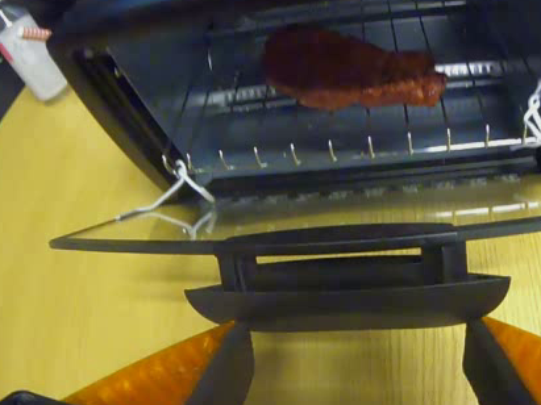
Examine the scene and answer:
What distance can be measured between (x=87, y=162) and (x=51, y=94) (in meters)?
0.187

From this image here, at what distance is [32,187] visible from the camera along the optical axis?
443 millimetres

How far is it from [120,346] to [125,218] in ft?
0.405

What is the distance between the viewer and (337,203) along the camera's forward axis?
29.4 centimetres

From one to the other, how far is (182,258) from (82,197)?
0.151 meters

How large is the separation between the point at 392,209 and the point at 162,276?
17.9 cm

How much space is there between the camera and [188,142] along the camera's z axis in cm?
30.9

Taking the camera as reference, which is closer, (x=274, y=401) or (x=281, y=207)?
(x=274, y=401)

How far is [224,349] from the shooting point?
13.6 cm

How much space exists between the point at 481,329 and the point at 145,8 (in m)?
0.200

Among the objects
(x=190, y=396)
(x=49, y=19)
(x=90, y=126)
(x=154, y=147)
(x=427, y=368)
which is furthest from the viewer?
(x=49, y=19)

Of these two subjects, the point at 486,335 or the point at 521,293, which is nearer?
the point at 486,335

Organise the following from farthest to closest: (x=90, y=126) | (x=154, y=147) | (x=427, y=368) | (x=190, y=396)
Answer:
(x=90, y=126) → (x=154, y=147) → (x=427, y=368) → (x=190, y=396)

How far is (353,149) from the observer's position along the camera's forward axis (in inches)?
11.22

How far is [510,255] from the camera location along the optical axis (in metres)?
0.239

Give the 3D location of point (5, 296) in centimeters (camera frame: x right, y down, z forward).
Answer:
(-27.5, 11.6, 37.1)

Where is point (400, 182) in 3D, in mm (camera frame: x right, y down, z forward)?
(87, -15, 279)

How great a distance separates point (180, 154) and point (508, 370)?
25.4 centimetres

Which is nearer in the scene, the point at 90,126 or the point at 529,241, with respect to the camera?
the point at 529,241

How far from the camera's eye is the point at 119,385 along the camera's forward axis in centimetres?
11.0

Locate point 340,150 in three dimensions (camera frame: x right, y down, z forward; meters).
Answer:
(0.047, -0.040, 0.288)

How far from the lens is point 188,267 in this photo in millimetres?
316

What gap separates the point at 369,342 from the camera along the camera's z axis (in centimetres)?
23.8
